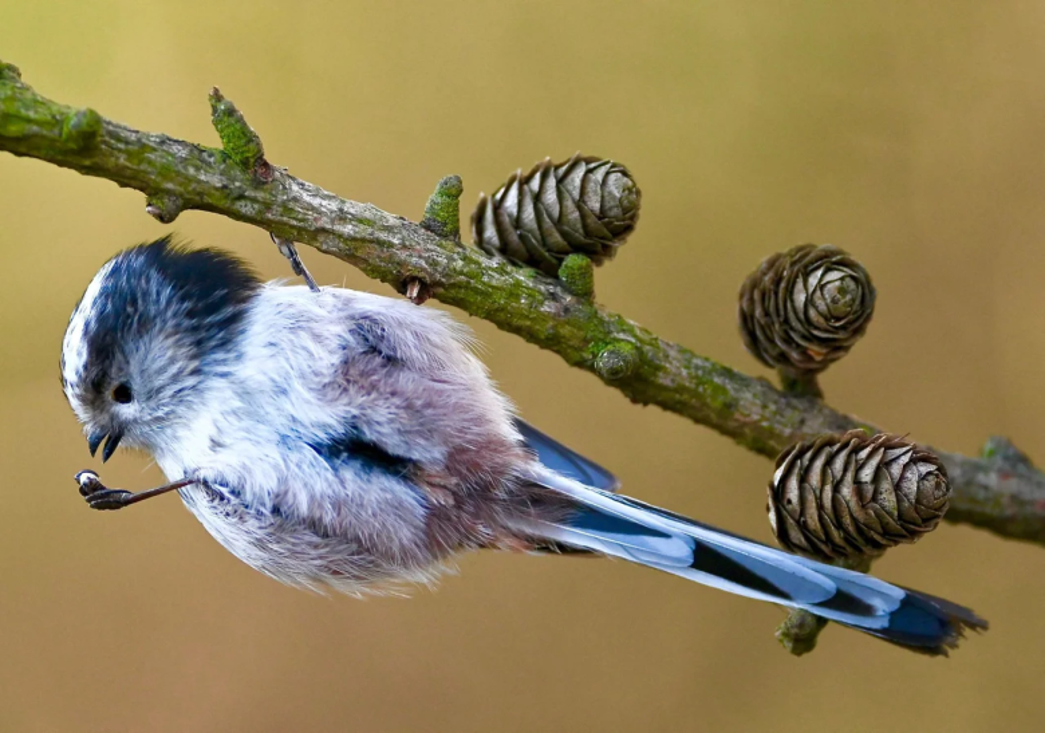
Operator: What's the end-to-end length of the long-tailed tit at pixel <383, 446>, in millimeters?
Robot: around 141 millimeters
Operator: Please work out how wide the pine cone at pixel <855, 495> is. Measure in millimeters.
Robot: About 17 millimeters across.
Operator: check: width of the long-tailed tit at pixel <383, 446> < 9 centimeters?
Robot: Yep.
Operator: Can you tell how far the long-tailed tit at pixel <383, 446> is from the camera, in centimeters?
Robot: 19.9 centimeters from the camera.
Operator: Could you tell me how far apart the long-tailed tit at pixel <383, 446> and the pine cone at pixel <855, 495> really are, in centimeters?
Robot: Looks like 6.8 centimeters.
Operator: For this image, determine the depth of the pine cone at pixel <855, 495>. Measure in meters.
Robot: Estimated at 0.179 meters.
